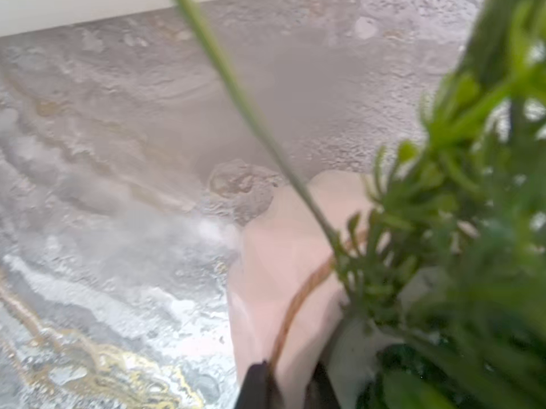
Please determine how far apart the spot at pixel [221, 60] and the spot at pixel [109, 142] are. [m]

My estimate is 0.061 m.

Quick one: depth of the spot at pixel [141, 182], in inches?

Close to 7.1 in.

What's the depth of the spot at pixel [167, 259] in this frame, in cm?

The depth is 18.7 cm.

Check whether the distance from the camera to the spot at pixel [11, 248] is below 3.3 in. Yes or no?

no

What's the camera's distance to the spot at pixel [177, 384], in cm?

I'd estimate 19.8 cm.

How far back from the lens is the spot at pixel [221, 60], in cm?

Estimated at 17.3 cm.

